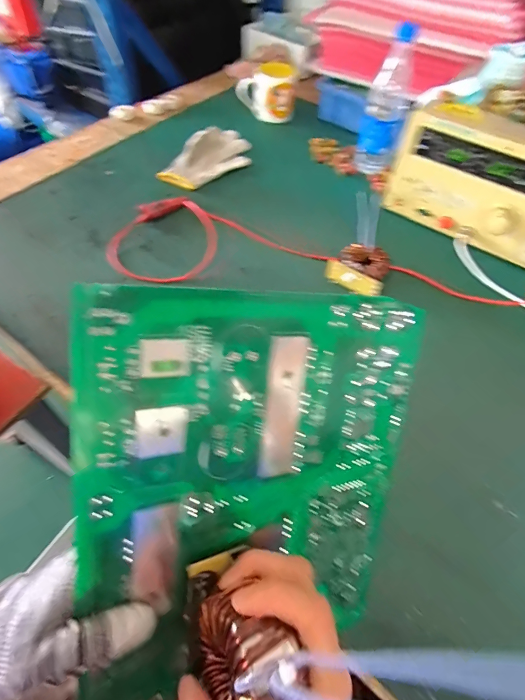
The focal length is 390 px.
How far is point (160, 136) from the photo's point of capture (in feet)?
2.610

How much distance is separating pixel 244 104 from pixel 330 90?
19.1 cm

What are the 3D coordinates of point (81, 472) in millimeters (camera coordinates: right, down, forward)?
(-88, 60, 188)

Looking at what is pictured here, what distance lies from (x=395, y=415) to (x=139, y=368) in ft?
0.645

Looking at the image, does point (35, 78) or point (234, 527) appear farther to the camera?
point (35, 78)

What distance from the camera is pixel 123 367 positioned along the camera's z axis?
0.182m

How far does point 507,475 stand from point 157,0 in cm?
120.6

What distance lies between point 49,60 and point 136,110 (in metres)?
0.551

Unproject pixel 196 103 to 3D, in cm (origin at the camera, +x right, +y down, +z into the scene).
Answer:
(-15.5, -57.3, 88.8)

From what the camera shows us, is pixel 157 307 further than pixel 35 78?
No

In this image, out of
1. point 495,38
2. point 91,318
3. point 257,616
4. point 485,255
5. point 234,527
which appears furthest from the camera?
point 495,38

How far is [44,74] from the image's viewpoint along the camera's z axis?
1.128m

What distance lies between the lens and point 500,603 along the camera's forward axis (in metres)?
0.528

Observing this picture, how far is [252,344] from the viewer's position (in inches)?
8.37

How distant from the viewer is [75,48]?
1055mm

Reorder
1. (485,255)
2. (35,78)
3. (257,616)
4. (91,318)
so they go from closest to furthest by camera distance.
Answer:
1. (91,318)
2. (257,616)
3. (485,255)
4. (35,78)

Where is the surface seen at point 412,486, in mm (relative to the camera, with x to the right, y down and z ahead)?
(261, 237, 677)

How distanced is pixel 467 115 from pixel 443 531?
2.085 feet

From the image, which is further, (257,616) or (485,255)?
(485,255)

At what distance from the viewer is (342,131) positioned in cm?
90.5

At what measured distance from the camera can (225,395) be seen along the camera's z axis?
0.698 ft

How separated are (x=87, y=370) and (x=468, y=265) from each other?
24.02 inches

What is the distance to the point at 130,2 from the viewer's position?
79.8 cm
